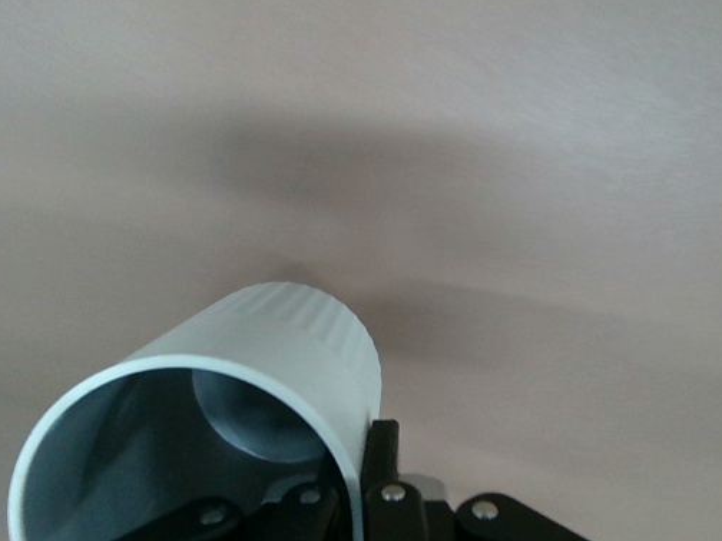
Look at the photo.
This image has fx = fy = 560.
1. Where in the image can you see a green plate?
I can't tell, because I don't see any green plate.
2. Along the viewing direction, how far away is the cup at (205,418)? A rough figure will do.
approximately 8 in
